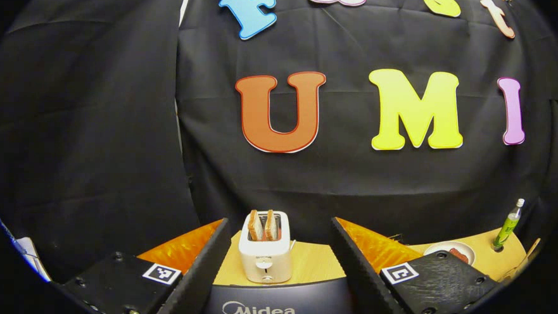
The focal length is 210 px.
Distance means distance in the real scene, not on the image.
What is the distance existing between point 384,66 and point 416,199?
1.639ft

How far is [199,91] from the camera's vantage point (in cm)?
67.4

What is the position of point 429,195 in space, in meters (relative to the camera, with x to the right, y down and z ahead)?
(0.491, 0.162, 0.524)

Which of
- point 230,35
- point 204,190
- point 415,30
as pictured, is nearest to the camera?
point 415,30

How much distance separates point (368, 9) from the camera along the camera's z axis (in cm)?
45.0

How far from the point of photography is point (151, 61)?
0.572 meters

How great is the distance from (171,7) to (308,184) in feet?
3.313

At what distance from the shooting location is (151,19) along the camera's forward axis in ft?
1.644

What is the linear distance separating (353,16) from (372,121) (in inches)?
16.23

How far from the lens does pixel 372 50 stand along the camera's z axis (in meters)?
0.498

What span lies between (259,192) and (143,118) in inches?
20.53

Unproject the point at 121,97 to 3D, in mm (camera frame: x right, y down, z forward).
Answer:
(-556, -218, 519)

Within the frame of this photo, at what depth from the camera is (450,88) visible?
17.22 inches

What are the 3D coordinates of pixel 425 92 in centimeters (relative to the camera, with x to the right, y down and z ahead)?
(45.6, -21.5, 47.4)

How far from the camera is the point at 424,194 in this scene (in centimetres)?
52.9

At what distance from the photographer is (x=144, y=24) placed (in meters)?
0.486

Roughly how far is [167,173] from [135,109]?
0.296 meters

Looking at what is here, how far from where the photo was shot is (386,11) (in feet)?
1.419

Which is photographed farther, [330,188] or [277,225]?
[330,188]

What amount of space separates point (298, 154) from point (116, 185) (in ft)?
2.157

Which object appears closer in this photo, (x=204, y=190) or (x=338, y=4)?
(x=338, y=4)

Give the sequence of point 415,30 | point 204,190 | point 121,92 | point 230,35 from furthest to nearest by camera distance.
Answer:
1. point 204,190
2. point 230,35
3. point 121,92
4. point 415,30

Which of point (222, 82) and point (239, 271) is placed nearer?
point (239, 271)
